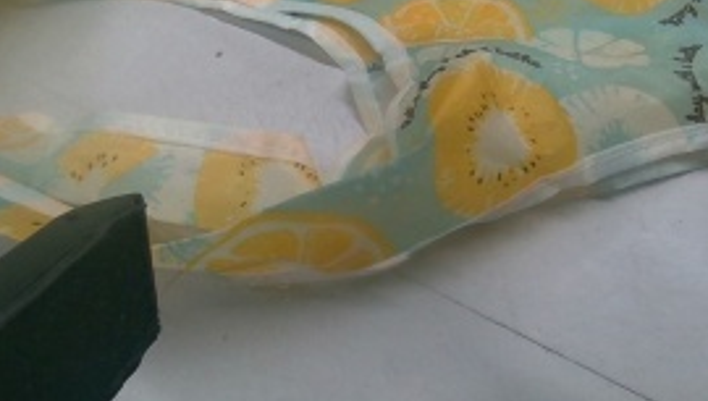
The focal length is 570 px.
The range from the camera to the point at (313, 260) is 12.9 cm.
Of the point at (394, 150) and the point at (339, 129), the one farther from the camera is the point at (339, 129).
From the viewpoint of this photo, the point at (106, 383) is 7.8 cm away.
